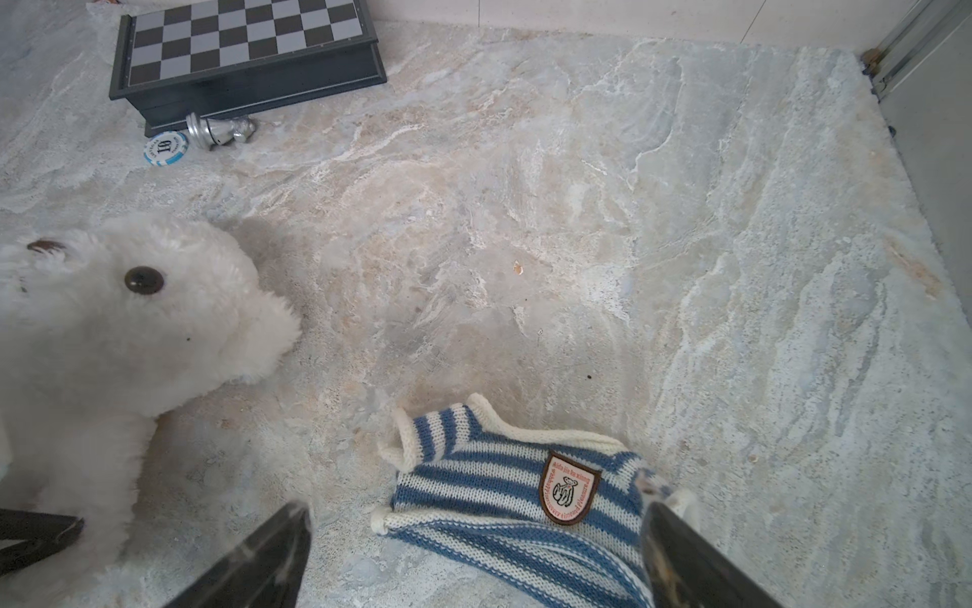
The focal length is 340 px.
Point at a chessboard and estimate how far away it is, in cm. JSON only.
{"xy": [214, 58], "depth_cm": 33.0}
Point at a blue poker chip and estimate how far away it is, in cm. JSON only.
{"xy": [167, 146], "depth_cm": 33.8}
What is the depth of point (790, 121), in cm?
33.5
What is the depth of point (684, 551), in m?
0.076
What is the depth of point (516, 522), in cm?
21.0
